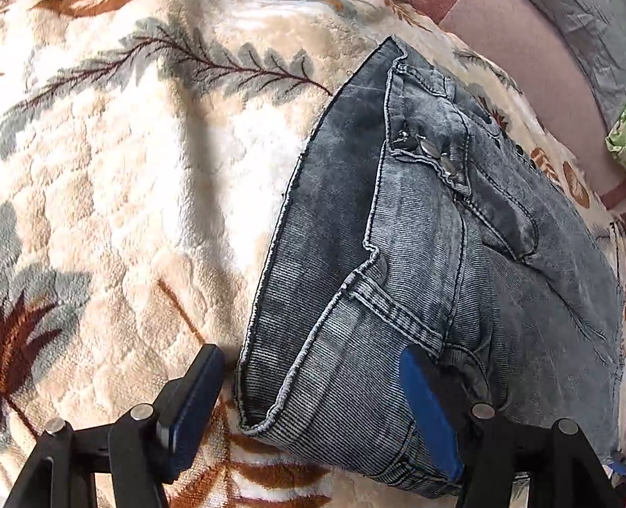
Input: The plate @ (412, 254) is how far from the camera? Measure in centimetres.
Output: This image doesn't seem to have a plate in it.
Input: farther from camera: pixel (327, 386) or pixel (439, 321)?
Output: Pixel (439, 321), by depth.
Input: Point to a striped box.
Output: This image doesn't seem to have a striped box in it.
Input: Any pants in view?
Output: Yes
